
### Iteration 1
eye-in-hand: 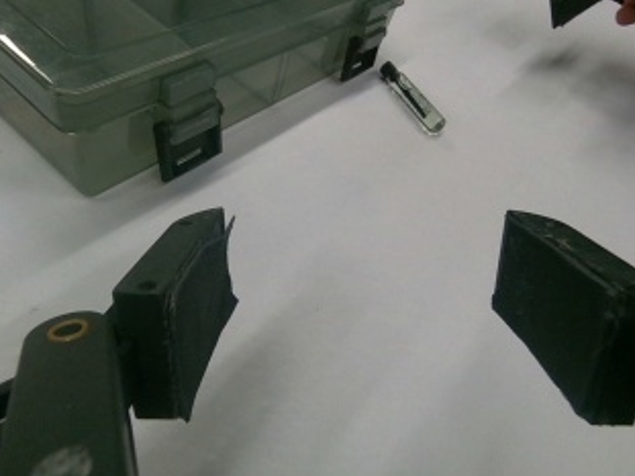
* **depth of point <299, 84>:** 0.218 meters

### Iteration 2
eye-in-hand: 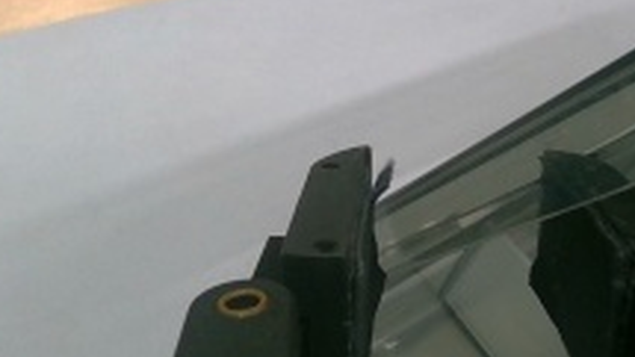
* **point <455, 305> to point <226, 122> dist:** 0.101 meters
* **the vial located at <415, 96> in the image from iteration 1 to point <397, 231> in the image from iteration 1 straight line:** 0.090 meters

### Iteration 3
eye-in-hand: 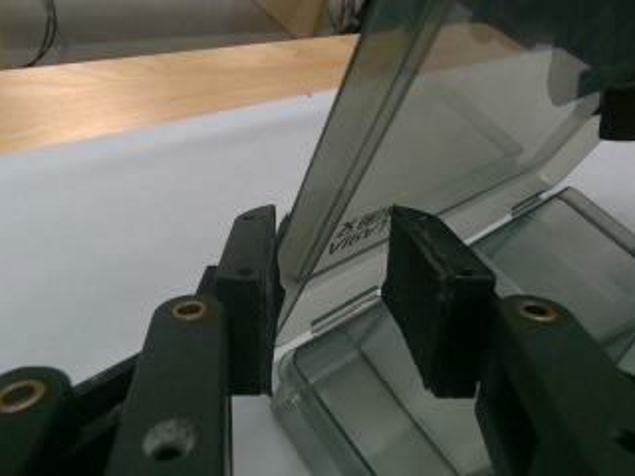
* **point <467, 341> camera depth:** 0.080 meters

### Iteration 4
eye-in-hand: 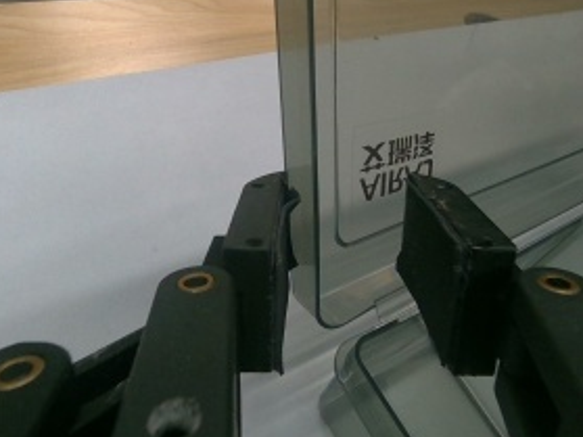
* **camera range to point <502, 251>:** 0.074 meters
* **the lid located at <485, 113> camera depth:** 0.126 meters
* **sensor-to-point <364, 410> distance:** 0.100 meters

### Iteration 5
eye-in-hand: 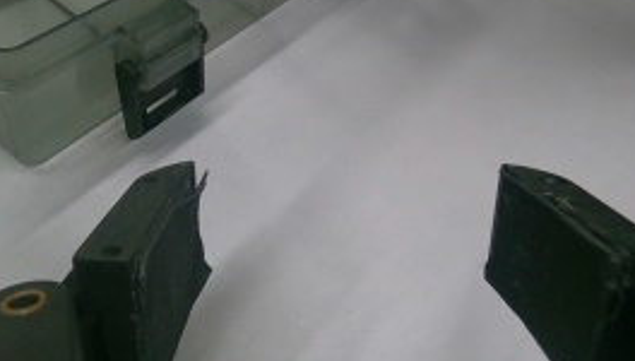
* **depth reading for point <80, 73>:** 0.118 meters
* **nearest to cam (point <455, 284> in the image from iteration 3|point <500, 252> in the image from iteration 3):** point <455, 284> in the image from iteration 3
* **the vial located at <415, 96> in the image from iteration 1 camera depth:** 0.236 meters
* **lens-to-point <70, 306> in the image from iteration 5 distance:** 0.063 meters
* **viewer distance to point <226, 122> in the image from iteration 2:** 0.229 meters
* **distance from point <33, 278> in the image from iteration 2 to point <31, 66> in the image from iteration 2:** 0.083 meters
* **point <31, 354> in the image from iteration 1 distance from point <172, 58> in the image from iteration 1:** 0.108 meters
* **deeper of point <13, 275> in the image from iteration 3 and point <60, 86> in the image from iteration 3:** point <60, 86> in the image from iteration 3
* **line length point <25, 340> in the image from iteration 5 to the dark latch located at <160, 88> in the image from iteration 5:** 0.090 meters
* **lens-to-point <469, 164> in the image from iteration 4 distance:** 0.131 meters
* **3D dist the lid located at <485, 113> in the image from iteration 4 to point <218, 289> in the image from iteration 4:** 0.095 meters
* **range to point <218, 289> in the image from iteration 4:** 0.072 meters
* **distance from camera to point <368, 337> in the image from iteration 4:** 0.106 meters
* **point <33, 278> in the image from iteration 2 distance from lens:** 0.183 meters
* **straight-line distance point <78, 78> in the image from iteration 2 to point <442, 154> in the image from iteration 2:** 0.130 meters
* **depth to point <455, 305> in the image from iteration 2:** 0.192 meters
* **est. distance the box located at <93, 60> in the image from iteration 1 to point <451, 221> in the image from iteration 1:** 0.151 meters
